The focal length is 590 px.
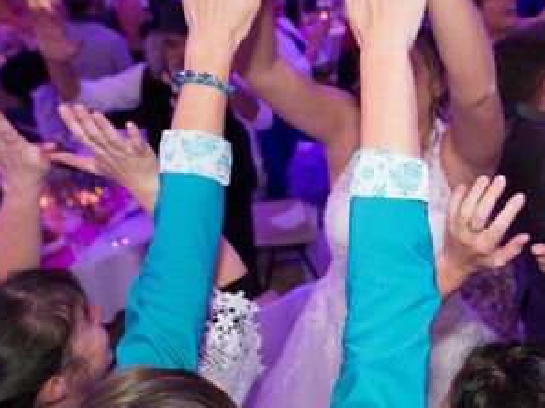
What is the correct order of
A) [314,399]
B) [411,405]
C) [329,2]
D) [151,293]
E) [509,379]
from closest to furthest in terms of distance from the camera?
[411,405] < [509,379] < [151,293] < [314,399] < [329,2]

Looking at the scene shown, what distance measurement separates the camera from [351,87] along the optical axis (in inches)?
138

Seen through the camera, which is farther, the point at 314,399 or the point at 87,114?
the point at 314,399

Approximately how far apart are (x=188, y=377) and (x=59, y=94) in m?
2.97

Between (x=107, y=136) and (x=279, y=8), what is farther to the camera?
(x=279, y=8)

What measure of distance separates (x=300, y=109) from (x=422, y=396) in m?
1.07

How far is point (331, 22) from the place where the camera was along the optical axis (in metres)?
5.16

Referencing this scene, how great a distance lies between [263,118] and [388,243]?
255cm

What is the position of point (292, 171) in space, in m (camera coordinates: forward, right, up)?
(3.72, 0.14, 0.20)

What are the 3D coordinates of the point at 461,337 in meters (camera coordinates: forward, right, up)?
(1.65, 0.55, -0.38)

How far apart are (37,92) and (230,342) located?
3114 mm

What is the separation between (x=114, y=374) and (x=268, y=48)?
100cm

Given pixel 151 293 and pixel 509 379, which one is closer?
pixel 509 379

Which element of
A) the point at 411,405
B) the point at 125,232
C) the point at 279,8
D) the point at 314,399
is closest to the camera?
the point at 411,405

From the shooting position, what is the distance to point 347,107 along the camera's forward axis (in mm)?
1739

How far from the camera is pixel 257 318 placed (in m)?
1.86

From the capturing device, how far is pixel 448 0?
3.59 ft

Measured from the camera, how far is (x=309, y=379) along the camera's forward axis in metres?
1.81

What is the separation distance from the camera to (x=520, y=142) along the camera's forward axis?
4.95ft

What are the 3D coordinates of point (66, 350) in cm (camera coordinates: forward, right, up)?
(112, -34, -25)

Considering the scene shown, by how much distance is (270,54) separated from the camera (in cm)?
153

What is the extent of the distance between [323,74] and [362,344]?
4018 millimetres

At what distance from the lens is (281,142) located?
407 cm
